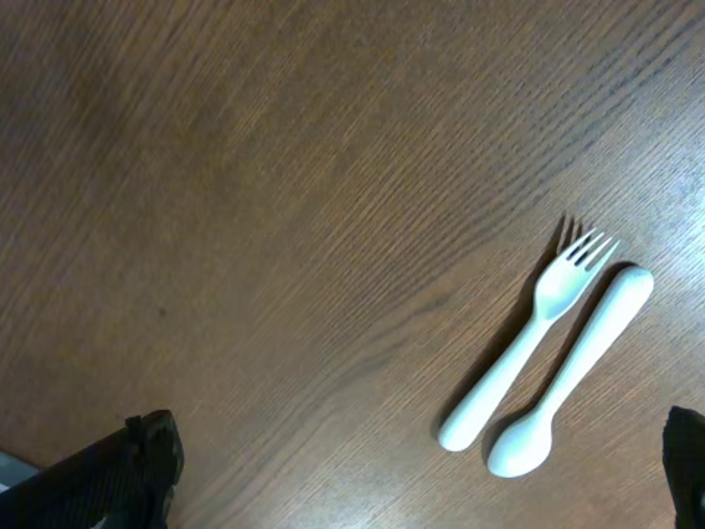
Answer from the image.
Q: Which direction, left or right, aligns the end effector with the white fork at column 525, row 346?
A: right
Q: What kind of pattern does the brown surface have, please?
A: A wood grain pattern
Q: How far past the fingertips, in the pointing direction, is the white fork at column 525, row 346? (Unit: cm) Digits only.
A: 15.1
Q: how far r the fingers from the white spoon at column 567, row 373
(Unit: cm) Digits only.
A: 20.6
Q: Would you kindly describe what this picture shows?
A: A pale fork and a pale spoon lie side by side, pointing in opposite directions, on a brown wooden surface, with black gripper parts at the lower edges of the view.
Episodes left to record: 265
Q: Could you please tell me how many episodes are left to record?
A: 265 episodes
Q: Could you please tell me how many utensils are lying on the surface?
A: Two utensils
